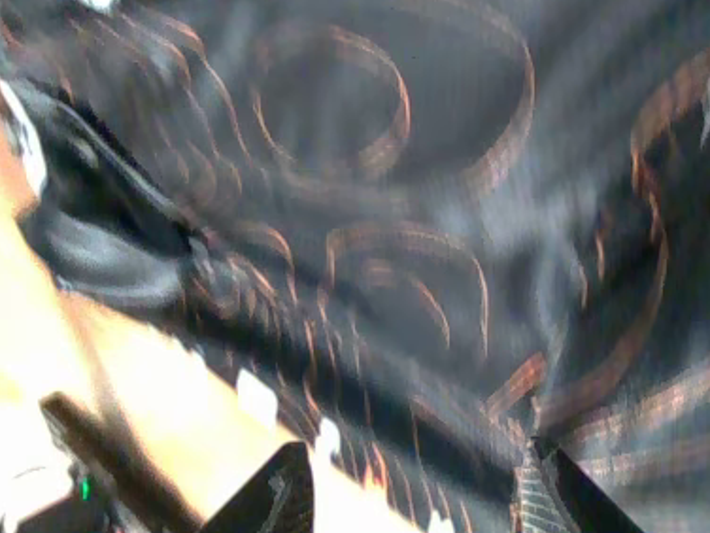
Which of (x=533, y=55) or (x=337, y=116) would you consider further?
(x=337, y=116)

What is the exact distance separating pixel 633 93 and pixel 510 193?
3.4 cm

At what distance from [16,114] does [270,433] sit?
266mm

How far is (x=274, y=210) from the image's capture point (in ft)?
0.683

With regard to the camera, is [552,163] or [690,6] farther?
[552,163]

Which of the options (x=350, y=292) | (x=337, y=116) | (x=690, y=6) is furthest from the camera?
(x=350, y=292)

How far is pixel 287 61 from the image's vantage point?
0.557 ft

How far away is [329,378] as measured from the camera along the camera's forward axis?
230 mm

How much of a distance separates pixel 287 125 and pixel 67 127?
191 mm

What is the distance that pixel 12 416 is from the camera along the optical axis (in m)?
1.054

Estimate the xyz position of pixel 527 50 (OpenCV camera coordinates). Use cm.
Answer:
(3.3, -4.1, 11.4)

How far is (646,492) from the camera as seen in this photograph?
0.136m

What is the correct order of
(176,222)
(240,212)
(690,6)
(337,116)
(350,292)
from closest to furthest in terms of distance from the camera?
(690,6), (337,116), (350,292), (240,212), (176,222)

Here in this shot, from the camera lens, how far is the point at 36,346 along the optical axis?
26.25 inches

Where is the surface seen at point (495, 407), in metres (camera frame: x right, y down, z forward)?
(0.039, 0.039, 0.167)

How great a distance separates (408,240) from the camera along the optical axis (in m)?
0.165

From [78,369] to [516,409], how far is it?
483 mm

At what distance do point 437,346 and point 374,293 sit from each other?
1.01 inches

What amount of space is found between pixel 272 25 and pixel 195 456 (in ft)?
0.978

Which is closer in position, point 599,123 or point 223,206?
point 599,123

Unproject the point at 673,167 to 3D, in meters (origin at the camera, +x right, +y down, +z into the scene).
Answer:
(0.057, -0.018, 0.104)

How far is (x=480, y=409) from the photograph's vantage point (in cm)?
17.3

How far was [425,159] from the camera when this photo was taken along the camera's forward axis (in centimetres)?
14.3
